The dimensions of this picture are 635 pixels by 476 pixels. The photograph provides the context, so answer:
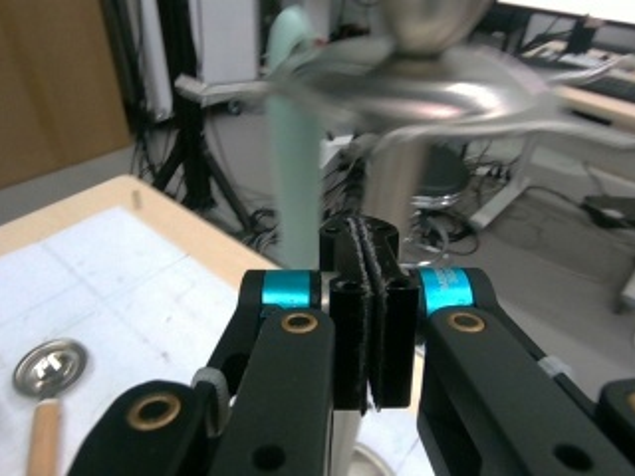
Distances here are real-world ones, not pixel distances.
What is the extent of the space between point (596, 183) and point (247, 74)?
80.93 inches

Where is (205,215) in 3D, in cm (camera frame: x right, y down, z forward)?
(-46.6, -9.5, 178.8)

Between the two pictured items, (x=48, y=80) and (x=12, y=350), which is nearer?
(x=12, y=350)

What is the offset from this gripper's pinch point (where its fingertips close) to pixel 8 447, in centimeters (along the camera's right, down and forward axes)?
(-30.9, 19.9, 30.1)

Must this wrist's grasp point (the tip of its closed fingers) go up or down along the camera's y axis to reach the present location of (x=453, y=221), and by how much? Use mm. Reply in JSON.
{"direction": "up", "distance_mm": 77}

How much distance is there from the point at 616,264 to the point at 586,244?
0.432 feet

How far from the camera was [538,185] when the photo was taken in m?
2.135

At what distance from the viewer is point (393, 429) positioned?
0.445 meters

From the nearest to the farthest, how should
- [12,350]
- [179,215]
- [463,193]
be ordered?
[12,350]
[179,215]
[463,193]

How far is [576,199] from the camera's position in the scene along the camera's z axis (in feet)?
6.745

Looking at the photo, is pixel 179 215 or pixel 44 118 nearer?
pixel 179 215

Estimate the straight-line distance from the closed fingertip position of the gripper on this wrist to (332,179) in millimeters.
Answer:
1880

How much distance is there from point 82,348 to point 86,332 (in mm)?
35

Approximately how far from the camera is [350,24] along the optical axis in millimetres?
3263

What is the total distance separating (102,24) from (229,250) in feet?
5.730

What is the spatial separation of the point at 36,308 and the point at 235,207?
3.714 ft

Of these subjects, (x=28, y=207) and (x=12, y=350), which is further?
(x=28, y=207)

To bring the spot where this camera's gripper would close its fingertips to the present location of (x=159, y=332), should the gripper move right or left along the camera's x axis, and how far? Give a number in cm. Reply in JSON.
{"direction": "left", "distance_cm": 20.2}

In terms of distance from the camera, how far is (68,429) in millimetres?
430

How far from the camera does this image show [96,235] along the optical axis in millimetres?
669

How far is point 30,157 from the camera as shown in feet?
6.214

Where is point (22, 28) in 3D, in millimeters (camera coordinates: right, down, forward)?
(-1162, -827, 1666)

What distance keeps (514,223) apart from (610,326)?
1.886ft

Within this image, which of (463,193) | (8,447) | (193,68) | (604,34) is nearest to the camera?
(8,447)

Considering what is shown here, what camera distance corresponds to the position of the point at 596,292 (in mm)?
1576

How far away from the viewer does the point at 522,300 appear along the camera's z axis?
152.5 centimetres

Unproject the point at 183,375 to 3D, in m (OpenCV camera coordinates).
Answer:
(-0.151, 0.156, 0.483)
